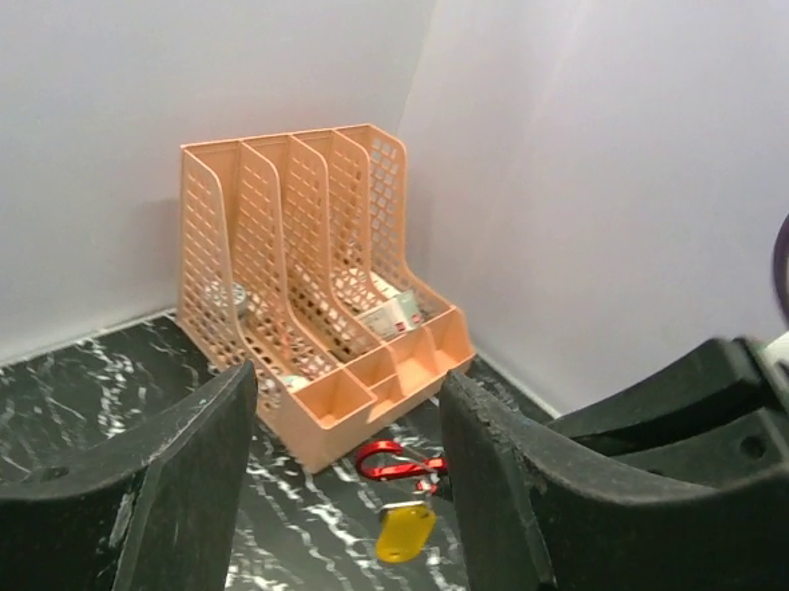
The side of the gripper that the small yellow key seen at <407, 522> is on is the right.
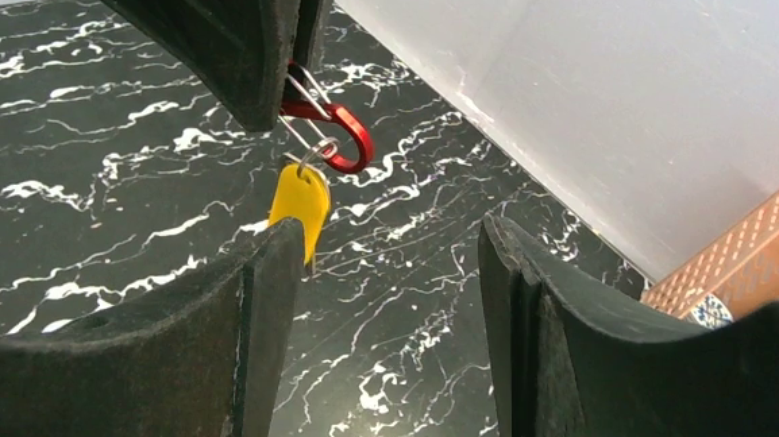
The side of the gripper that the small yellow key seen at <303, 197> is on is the left.
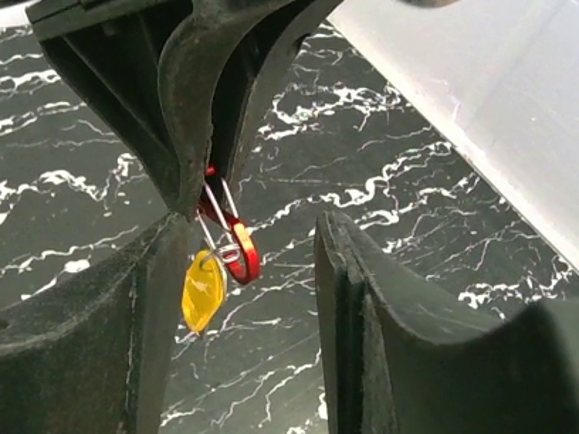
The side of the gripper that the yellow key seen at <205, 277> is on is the left.
